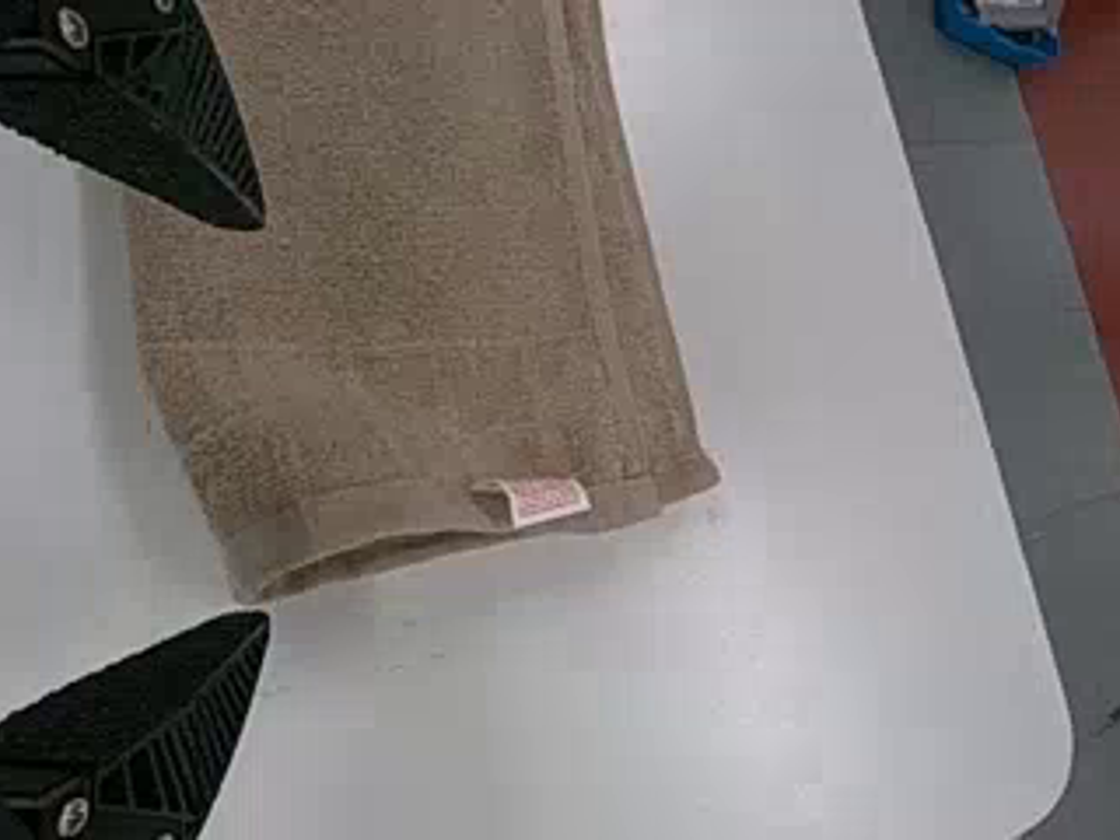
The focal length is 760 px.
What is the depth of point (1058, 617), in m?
1.505
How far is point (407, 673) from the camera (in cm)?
23.1
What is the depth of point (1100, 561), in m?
1.590
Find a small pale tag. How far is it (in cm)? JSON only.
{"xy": [547, 498], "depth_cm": 22.8}
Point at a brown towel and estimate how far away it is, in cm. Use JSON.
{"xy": [411, 348], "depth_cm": 24.4}
